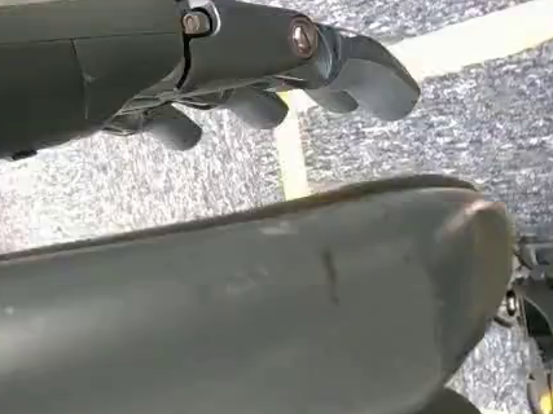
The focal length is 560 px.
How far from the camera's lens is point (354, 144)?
713 mm

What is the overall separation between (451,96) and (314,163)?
20.5cm

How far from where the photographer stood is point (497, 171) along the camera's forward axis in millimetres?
604

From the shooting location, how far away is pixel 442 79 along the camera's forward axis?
2.049 ft

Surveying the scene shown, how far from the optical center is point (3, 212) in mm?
1373

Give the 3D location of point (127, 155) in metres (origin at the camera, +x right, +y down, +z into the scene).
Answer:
(-0.274, -0.093, 1.015)

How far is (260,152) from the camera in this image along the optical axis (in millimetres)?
813

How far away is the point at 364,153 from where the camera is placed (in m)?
0.71

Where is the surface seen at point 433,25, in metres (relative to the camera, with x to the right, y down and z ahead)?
(0.168, -0.196, 0.619)

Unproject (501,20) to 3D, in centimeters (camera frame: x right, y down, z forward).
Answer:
(22.4, -18.6, 57.3)

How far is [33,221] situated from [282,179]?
76.7cm

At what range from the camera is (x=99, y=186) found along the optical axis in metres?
1.09

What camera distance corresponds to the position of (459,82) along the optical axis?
613 millimetres

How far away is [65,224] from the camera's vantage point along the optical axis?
1200mm
